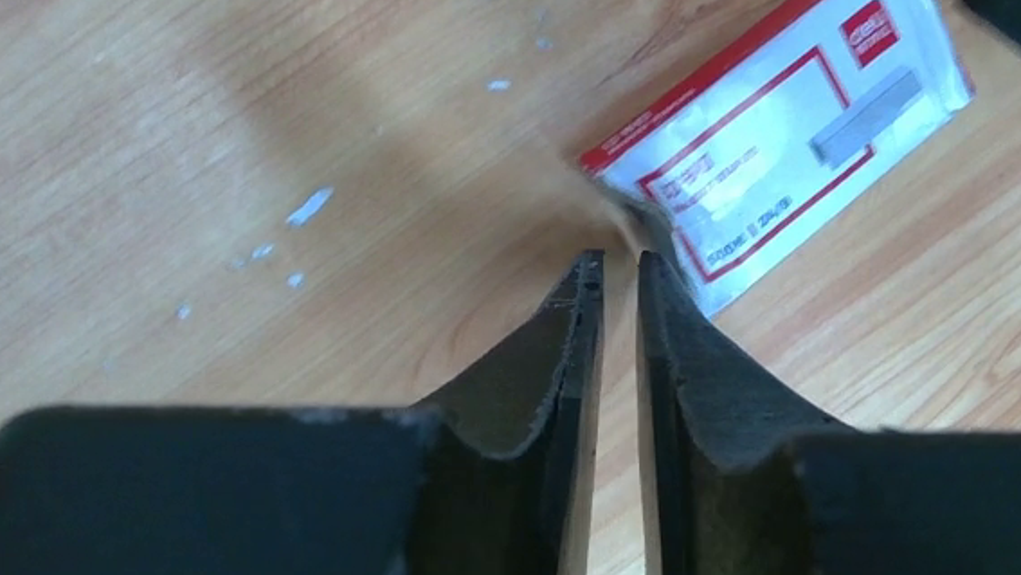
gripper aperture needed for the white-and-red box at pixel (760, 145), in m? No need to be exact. About 0.04 m.
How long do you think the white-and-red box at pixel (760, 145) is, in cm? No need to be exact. About 7 cm.
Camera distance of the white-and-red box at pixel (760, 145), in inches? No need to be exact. About 6 in.
